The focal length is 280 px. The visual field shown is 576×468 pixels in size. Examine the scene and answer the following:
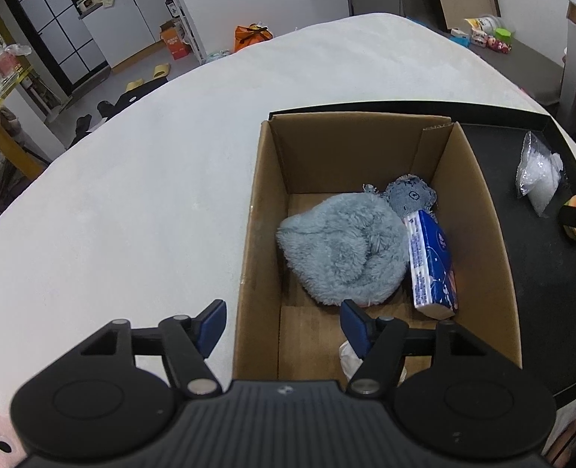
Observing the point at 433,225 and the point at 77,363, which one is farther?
the point at 433,225

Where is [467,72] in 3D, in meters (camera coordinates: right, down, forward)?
(0.312, -0.281, 0.352)

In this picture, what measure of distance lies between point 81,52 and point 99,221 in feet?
9.90

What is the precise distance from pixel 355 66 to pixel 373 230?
14.45 inches

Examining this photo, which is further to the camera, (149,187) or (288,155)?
(149,187)

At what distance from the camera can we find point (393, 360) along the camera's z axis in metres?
0.07

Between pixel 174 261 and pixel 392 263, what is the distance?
0.22 metres

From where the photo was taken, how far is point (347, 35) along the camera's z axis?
1.533 feet

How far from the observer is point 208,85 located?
0.46 m

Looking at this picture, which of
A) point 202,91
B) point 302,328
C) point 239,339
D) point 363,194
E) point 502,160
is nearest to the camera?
point 239,339

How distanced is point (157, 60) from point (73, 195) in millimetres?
1998

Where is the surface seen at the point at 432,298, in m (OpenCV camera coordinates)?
(0.090, 0.039, 0.154)

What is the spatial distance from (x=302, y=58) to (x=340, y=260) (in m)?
0.43

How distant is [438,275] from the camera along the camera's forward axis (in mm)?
161

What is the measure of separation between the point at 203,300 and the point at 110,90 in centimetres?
235.8

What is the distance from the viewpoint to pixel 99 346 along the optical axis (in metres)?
0.07

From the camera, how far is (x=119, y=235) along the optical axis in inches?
12.58

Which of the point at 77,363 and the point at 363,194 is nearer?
the point at 77,363

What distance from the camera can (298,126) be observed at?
202mm

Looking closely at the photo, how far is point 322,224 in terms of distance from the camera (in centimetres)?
17.6

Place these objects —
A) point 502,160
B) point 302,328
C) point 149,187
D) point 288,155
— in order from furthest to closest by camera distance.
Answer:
1. point 149,187
2. point 502,160
3. point 288,155
4. point 302,328

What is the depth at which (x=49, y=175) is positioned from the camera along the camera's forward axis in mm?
465

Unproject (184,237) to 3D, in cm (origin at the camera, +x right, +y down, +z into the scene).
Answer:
(-11.5, 0.4, 29.5)
